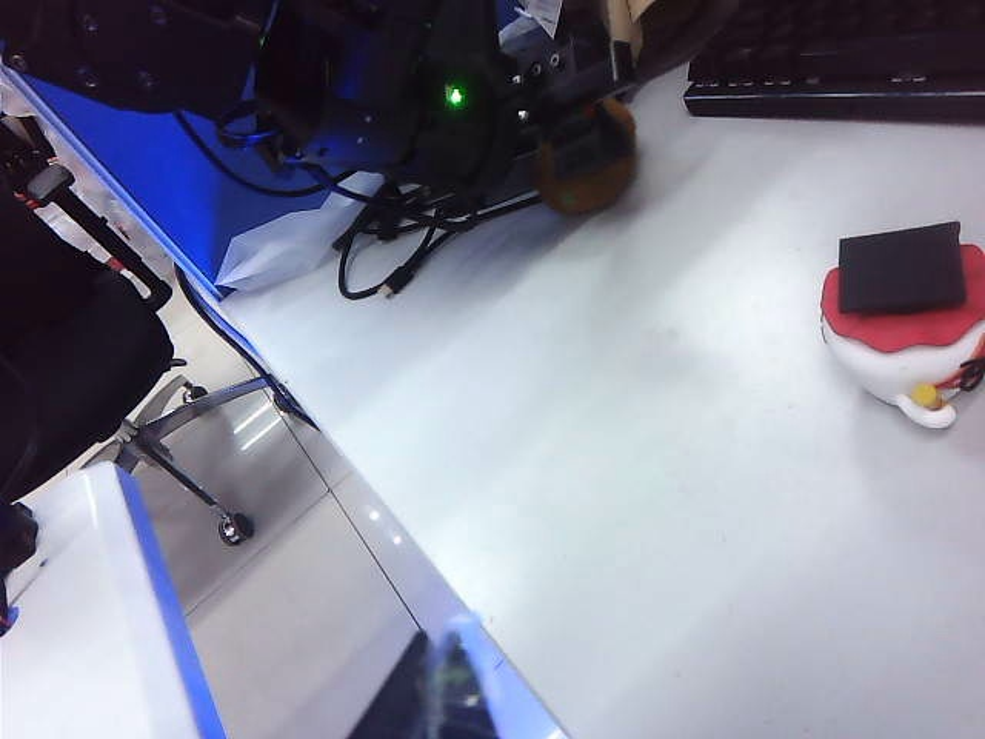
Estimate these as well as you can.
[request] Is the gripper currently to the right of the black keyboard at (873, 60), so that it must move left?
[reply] no
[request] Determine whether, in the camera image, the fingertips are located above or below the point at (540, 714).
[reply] above
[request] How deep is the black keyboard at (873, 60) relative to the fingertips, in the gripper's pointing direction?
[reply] 316 mm
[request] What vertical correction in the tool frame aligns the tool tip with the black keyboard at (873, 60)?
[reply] 29 mm up
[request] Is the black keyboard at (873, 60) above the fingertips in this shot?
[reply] yes
